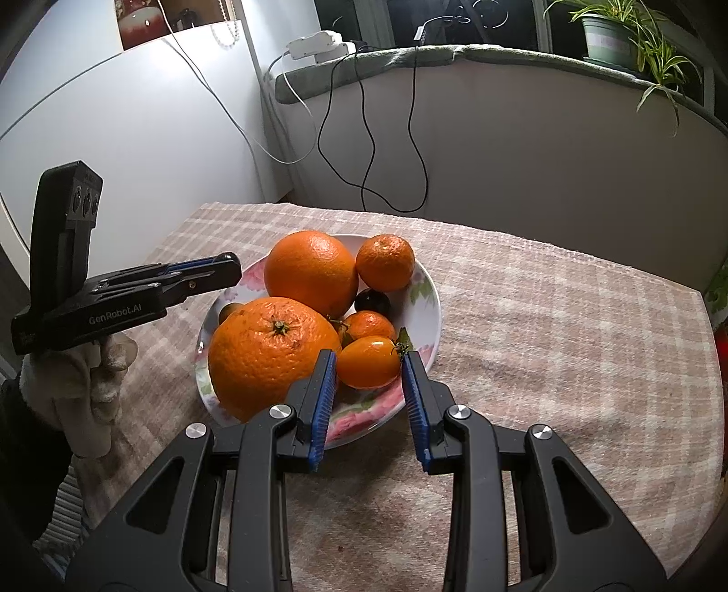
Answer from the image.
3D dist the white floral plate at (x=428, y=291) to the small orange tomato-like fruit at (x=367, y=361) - 83 millimetres.
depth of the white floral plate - 180 millimetres.
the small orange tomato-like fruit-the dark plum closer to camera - The small orange tomato-like fruit.
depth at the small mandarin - 176 millimetres.
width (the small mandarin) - 38 millimetres.
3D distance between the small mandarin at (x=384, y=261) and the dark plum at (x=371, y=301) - 31 millimetres.
